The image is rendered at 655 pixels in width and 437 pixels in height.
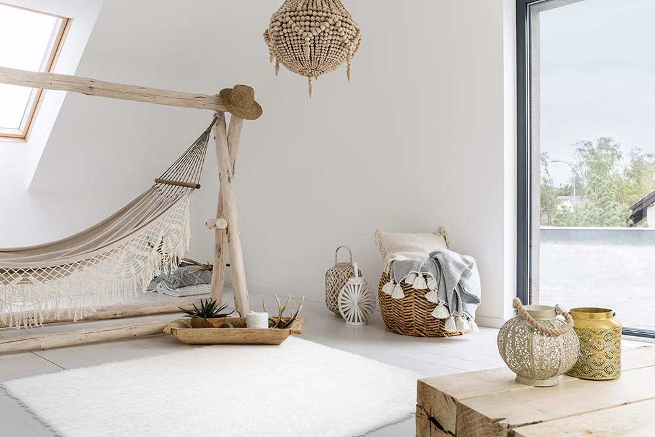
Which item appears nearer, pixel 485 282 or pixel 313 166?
pixel 485 282

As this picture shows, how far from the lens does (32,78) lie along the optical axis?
8.72 ft

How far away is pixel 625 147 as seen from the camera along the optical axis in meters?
2.89

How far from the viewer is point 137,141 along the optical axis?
4.85 meters

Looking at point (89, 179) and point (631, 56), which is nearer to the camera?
point (631, 56)

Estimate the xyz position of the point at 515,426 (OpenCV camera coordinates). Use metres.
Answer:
(0.33, 0.37, 0.99)

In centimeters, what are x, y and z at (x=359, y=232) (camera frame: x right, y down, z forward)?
(22, 10, 392)

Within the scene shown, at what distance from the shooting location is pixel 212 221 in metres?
3.12

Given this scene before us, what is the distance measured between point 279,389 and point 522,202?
1.88 meters

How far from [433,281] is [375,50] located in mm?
1735

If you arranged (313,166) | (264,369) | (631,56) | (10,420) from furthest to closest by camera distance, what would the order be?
(313,166) > (631,56) > (264,369) > (10,420)

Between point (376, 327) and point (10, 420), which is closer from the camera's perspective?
point (10, 420)

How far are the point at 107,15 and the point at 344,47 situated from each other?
1976mm

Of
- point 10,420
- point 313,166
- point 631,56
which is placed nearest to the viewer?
point 10,420

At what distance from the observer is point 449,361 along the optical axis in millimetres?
2504

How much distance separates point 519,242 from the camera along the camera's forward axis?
3.24 m

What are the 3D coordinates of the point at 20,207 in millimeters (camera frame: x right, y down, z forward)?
(-2576, -93, 4684)

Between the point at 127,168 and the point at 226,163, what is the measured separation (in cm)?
226

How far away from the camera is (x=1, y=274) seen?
2.54 meters

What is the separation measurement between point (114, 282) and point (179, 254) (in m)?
0.35

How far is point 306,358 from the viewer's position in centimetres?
255

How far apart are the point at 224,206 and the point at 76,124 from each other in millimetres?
1919

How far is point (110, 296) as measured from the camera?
3.98 meters
